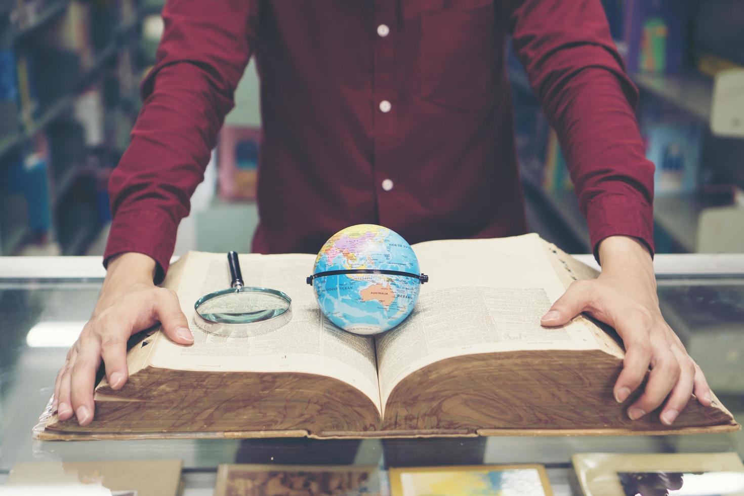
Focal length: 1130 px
The magnifying glass located at x=242, y=308 from the point at x=463, y=60, distance? Measure in inches. Round it. Answer in JSON.
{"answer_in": 17}
Tell me the distance from the viewpoint to the magnifying glass located at x=242, y=308. Measure in inches. Round it. Answer in JSON.
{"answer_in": 37}
Along the viewing direction, how far away is the yellowed book page located at x=273, y=345? Measure in inches. Round it. Answer in JSON.
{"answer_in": 34}
